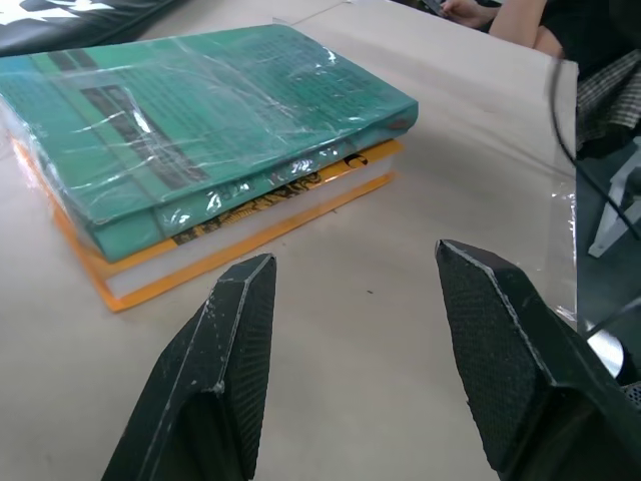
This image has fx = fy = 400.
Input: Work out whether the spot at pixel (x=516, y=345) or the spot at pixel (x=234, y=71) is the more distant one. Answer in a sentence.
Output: It's the spot at pixel (x=234, y=71).
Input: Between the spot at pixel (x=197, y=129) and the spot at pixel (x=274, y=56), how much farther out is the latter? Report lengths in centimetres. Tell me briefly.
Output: 8.0 centimetres more distance.
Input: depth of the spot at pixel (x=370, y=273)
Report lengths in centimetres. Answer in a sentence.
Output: I'd say 23.3 centimetres.
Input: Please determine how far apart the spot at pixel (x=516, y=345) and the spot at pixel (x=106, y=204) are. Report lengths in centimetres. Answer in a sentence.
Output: The distance is about 16.0 centimetres.
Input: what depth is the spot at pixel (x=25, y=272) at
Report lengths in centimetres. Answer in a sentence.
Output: The spot at pixel (x=25, y=272) sits about 18.8 centimetres away.
